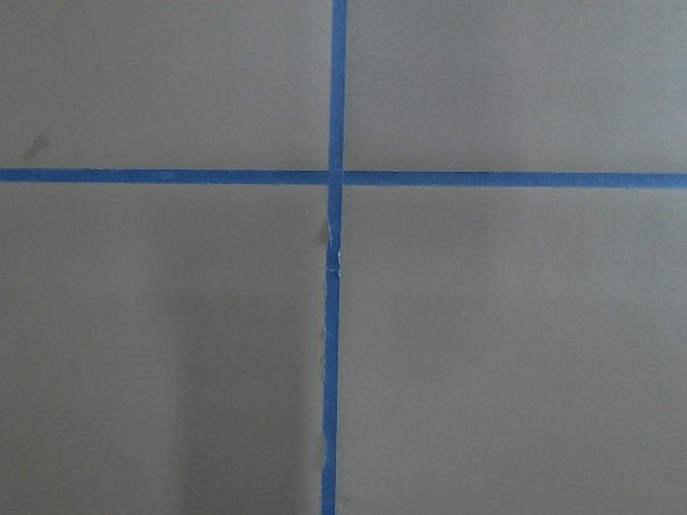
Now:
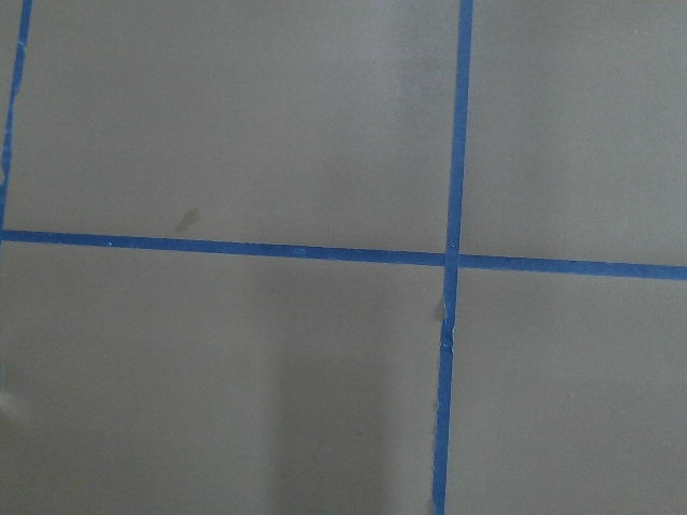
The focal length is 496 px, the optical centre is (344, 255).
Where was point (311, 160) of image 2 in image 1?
[176, 71]
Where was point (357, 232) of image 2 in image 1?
[232, 151]
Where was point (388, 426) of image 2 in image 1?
[273, 361]
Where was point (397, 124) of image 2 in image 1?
[271, 28]
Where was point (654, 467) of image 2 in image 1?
[547, 381]
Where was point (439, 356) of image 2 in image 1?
[325, 282]
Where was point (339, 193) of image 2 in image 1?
[209, 108]
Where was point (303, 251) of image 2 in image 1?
[171, 175]
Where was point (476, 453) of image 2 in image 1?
[367, 381]
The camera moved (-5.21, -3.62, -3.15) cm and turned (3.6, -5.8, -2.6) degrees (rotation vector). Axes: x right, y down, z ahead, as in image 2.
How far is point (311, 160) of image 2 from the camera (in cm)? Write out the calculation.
Same point in image 1: (176, 71)
Lens distortion: small
Without the rotation = (176, 71) rotated by (-3.6, 5.8, 2.6) degrees = (240, 104)
Parallax in x = 240 - 311 = -71 px
Pixels from centre = 240 - 344 = -104 px
Depth = (focal length * move right - pixels from centre * move ahead) / parallax = (496 * (-5.21) - (-104) * (-3.15)) / (-71) = (-2584.16 - 327.6) / (-71) = -2911.76 / (-71) = 41.0 cm
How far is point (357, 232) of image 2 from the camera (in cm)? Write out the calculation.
Same point in image 1: (232, 151)
Lens distortion: small
Without the rotation = (232, 151) rotated by (-3.6, 5.8, 2.6) degrees = (289, 181)
Parallax in x = 289 - 357 = -68 px
Pixels from centre = 289 - 344 = -55 px
Depth = (focal length * move right - pixels from centre * move ahead) / parallax = (496 * (-5.21) - (-55) * (-3.15)) / (-68) = (-2584.16 - 173.25) / (-68) = -2757.41 / (-68) = 40.6 cm
